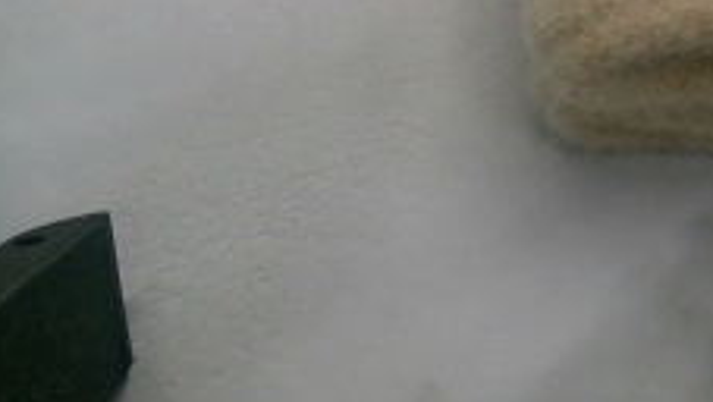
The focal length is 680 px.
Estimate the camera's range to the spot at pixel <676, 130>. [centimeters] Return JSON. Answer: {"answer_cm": 10.1}
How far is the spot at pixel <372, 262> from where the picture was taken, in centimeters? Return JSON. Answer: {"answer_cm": 10.5}
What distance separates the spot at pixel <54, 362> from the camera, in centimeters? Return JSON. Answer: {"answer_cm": 7.5}
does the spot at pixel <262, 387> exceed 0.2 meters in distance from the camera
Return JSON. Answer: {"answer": false}
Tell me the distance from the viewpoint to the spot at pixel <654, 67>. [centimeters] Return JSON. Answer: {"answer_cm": 8.2}
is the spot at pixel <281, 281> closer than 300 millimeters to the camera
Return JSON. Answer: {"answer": true}
